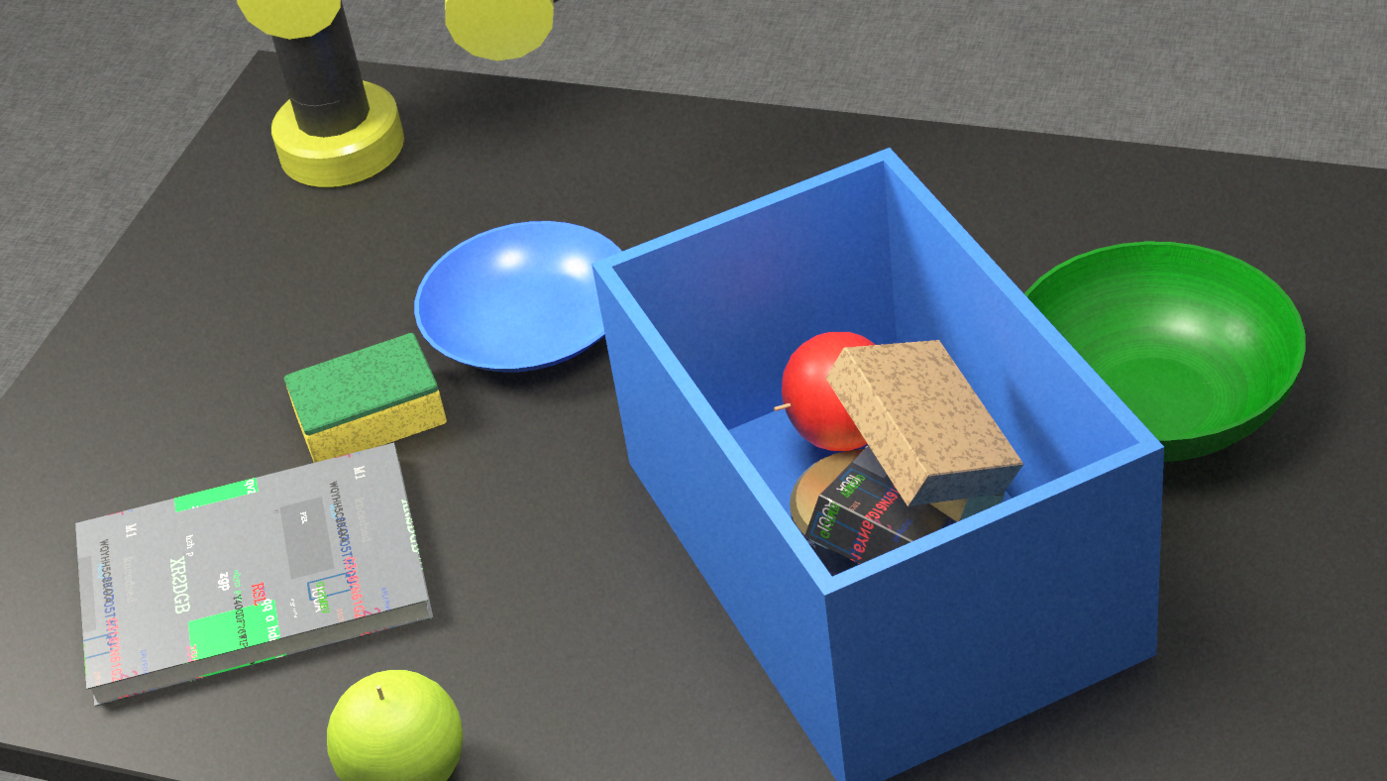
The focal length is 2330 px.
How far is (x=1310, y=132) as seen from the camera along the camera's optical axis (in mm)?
3043

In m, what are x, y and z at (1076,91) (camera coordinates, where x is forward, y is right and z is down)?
(3.161, 0.521, -0.406)

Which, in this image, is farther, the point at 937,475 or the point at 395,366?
the point at 395,366

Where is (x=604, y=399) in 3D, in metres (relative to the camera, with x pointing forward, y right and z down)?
(1.536, -0.059, 0.006)

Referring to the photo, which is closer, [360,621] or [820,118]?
[360,621]

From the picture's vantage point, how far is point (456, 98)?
5.900ft

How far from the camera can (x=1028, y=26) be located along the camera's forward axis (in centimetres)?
328.1

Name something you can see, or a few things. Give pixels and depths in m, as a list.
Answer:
- sponge (366, 398): 1.510 m
- bowl (515, 296): 1.615 m

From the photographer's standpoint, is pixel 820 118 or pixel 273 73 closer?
pixel 820 118

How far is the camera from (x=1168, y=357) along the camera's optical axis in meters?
1.50

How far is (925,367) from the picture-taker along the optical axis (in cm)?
132.7

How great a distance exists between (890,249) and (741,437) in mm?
154

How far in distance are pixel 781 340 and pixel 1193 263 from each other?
273 millimetres

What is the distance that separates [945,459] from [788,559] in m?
0.12

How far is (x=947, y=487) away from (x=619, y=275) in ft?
0.79

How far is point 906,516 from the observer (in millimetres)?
1313

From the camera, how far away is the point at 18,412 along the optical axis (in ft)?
5.23

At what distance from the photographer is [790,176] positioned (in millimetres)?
1682
